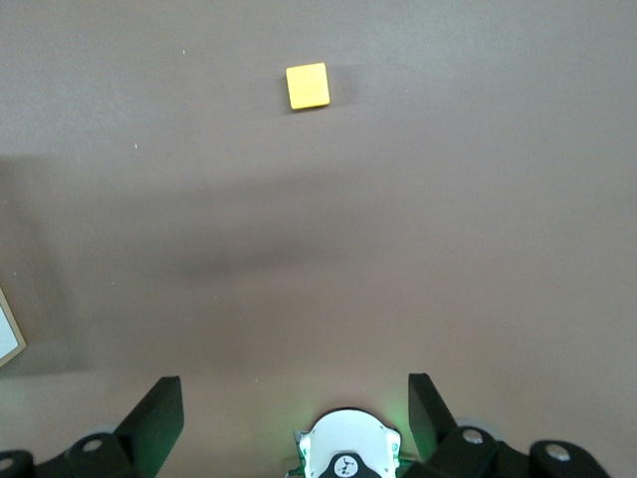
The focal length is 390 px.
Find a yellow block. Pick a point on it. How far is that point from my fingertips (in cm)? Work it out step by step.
Where the fingertips would meet: at (295, 380), depth ≈ 16.4 cm
Yellow block: at (309, 89), depth ≈ 49.1 cm
Ahead = object depth - fingertip depth = 49.1 - 16.4 = 32.7 cm
Right of the fingertips ≈ -0.4 cm
Down from the fingertips ≈ -25.3 cm
Straight-line distance = √(ahead² + right² + down²) = √(32.7² + (-0.4)² + (-25.3)²) = 41.3 cm
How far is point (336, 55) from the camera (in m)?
0.514
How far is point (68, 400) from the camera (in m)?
0.740
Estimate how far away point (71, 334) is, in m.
0.688
